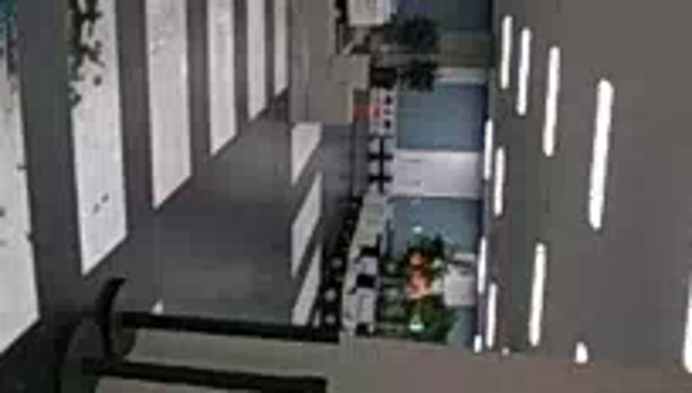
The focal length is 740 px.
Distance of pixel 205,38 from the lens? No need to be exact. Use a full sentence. From the viewpoint of this photo, pixel 205,38 is 3.9 m away.
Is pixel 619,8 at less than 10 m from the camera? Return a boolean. true
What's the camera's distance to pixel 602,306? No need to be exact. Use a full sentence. Pixel 602,306 lies at roughly 6.4 m from the camera.
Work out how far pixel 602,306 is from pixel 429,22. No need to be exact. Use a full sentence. The vector from pixel 602,306 to pixel 429,22 has a length of 9.0 m.
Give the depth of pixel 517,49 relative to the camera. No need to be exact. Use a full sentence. The distance from the camera to pixel 517,49 is 11.4 m.
